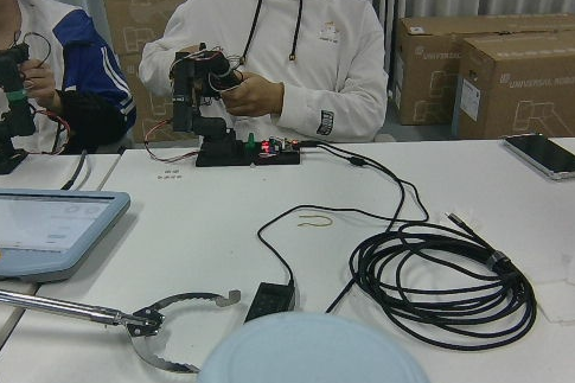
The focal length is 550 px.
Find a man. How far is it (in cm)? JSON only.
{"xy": [305, 39], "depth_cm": 130.0}
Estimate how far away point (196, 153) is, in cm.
109.4
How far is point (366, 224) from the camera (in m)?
0.849
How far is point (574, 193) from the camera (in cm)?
88.7
